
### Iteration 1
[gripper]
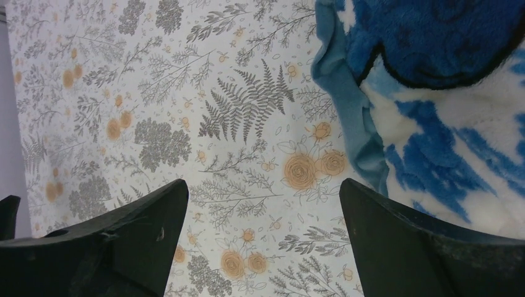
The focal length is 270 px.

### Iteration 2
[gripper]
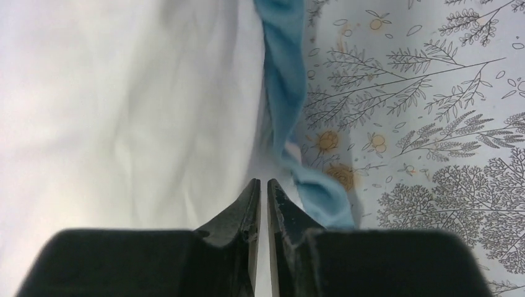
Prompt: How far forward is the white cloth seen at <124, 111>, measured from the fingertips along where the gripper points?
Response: 4.4 inches

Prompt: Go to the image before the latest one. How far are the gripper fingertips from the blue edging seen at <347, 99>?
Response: 4.2 inches


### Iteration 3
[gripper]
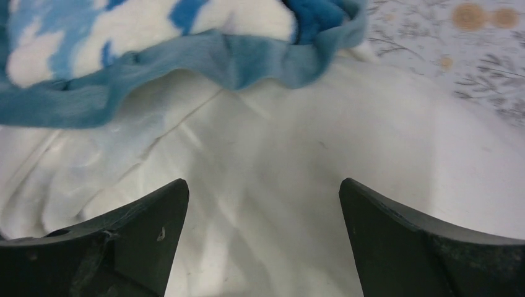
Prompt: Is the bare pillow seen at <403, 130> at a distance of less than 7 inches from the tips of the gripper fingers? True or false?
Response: true

